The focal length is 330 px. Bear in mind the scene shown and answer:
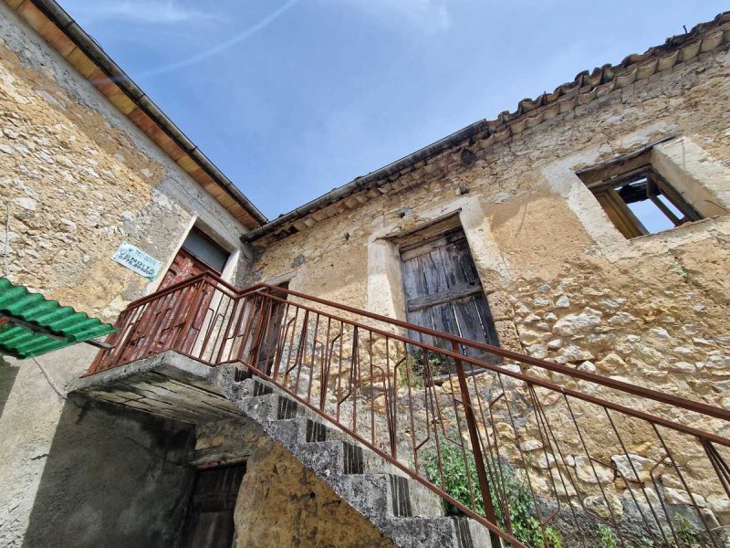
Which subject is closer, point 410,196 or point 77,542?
point 77,542

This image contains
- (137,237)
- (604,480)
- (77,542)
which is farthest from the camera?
(137,237)

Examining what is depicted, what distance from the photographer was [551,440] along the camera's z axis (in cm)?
275

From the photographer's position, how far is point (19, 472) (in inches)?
117

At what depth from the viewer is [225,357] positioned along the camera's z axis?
536 cm

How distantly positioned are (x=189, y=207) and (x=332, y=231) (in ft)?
8.26

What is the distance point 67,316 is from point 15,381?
0.98m

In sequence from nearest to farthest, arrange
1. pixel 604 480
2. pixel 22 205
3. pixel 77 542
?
pixel 604 480 → pixel 77 542 → pixel 22 205

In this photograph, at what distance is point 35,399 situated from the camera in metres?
3.25

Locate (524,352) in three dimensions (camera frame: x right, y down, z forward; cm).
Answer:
(155, 76, 322)

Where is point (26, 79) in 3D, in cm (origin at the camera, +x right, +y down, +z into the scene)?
(-434, -248, 422)

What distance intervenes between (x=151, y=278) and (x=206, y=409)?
2115 mm

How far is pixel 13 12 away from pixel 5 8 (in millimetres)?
74

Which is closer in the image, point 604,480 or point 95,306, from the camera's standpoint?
point 604,480

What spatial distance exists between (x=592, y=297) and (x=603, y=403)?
1.92 m

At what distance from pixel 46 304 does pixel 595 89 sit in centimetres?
657

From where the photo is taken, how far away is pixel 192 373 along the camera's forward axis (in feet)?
9.36

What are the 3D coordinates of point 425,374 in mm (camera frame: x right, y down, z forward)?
(451, 742, 2449)

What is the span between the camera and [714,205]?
3.16 meters

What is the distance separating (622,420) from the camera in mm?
2561

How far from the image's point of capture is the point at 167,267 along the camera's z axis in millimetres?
5012

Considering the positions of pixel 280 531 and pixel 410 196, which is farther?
pixel 410 196

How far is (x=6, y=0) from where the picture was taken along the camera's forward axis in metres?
4.25
